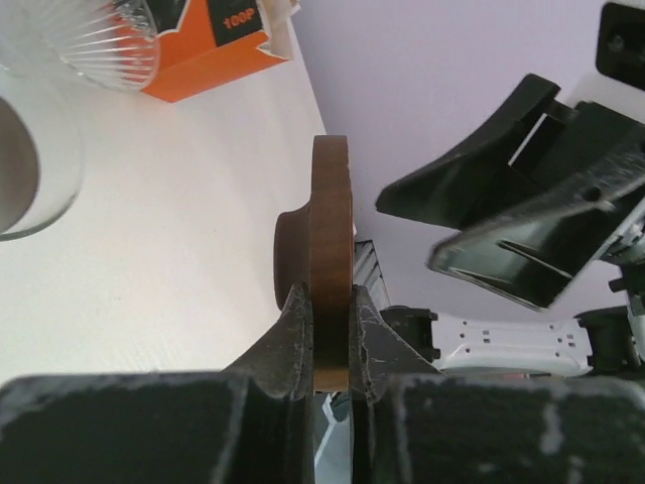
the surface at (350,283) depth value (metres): 0.125
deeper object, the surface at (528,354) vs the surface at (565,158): surface at (528,354)
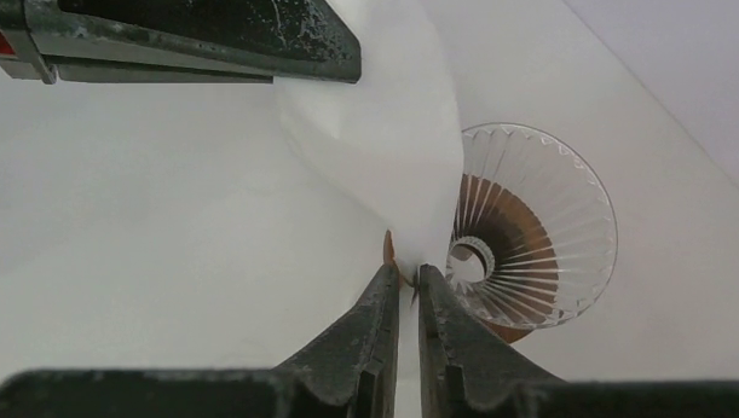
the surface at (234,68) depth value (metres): 0.142
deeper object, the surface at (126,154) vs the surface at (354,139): surface at (126,154)
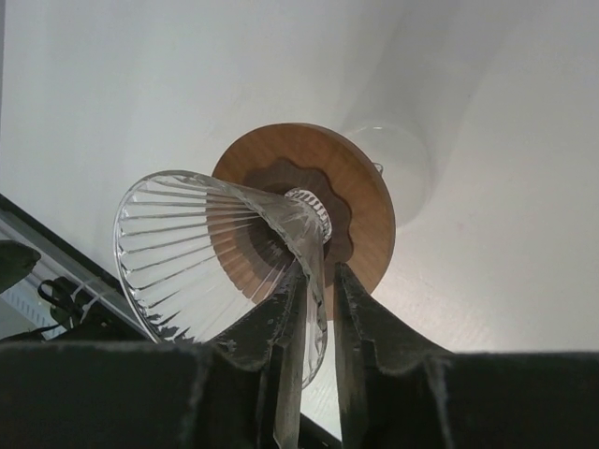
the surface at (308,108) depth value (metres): 0.329
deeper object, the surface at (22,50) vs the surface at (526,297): surface at (22,50)
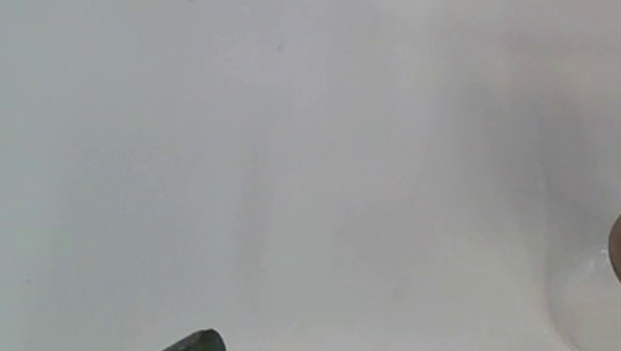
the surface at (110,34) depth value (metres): 0.544
